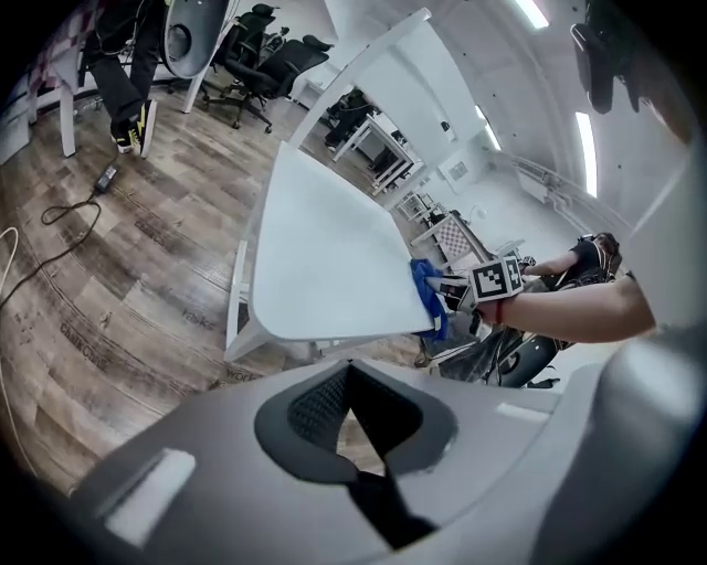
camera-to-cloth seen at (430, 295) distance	36.2 cm
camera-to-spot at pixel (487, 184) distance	360.5 cm
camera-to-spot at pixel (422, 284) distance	36.8 cm
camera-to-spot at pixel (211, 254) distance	48.6 cm
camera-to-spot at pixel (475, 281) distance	25.0 cm
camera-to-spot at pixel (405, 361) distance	101.0 cm
